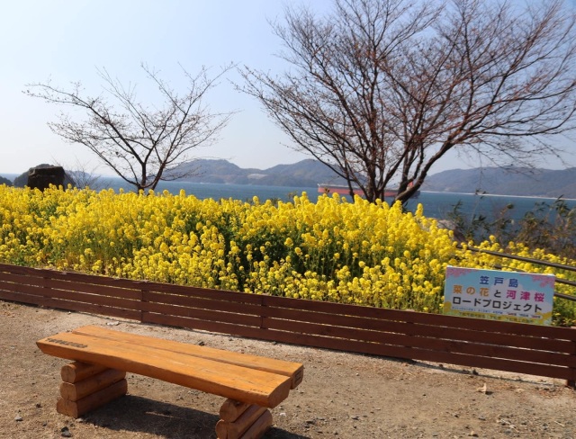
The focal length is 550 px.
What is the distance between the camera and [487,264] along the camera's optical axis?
23.0 ft

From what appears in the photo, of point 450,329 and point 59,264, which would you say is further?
point 59,264

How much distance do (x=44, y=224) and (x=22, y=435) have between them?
6466 millimetres

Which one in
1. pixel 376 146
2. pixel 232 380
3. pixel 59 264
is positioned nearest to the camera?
pixel 232 380

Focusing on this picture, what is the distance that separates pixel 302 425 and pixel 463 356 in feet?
5.98

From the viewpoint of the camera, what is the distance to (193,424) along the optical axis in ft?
12.3

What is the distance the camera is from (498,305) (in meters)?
5.20

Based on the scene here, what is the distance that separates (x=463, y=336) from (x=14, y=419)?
3590 mm

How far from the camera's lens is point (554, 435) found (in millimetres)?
3768

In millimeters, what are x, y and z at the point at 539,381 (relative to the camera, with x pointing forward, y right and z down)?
(4766, 2176, 1406)

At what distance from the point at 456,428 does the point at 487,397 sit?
2.31ft

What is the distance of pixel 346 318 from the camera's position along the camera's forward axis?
5.20m

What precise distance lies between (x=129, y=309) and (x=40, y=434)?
258cm

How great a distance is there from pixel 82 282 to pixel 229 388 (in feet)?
12.7

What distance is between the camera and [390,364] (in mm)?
4996

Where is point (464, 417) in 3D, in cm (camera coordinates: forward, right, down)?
(398, 128, 143)

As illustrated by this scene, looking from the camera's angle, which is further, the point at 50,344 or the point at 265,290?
the point at 265,290

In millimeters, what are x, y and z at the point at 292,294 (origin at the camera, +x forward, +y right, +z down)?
(6336, 47, 864)

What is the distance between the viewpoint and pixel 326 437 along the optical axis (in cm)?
362

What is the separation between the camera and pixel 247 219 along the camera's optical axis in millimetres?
7473

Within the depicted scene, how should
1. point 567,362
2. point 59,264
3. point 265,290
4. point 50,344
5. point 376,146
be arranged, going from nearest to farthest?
point 50,344 < point 567,362 < point 265,290 < point 59,264 < point 376,146

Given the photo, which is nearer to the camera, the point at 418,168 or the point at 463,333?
the point at 463,333

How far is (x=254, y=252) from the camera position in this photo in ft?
23.7
